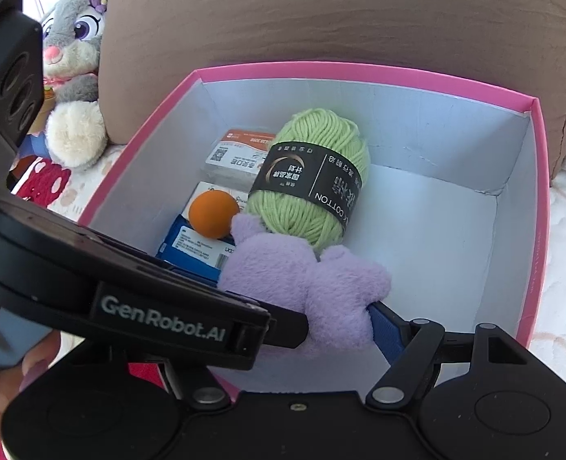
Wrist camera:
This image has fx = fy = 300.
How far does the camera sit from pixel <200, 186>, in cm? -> I'd say 29.8 centimetres.
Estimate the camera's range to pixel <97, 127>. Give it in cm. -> It's 40.9 centimetres away.
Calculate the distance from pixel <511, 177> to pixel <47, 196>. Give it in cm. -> That's roughly 68.3 centimetres.
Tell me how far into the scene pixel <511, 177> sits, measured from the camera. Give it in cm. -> Roughly 17.2 centimetres from the viewpoint.
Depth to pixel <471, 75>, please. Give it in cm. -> I'd say 15.1 centimetres.
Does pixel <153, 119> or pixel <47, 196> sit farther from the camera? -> That's pixel <47, 196>.
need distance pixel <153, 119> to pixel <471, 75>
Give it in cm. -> It comes to 25.3 centimetres.
